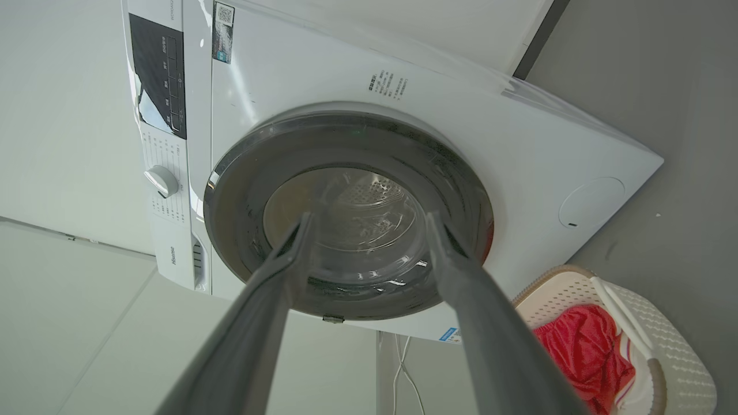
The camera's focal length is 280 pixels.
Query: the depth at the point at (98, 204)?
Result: 1292 millimeters
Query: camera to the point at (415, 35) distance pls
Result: 868 millimeters
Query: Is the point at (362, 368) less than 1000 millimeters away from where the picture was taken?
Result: nope
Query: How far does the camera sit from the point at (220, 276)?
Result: 639 millimeters
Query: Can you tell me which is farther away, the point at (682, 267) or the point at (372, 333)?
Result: the point at (372, 333)
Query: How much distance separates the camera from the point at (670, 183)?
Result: 459 millimeters
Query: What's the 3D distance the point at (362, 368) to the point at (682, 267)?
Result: 1299 millimeters
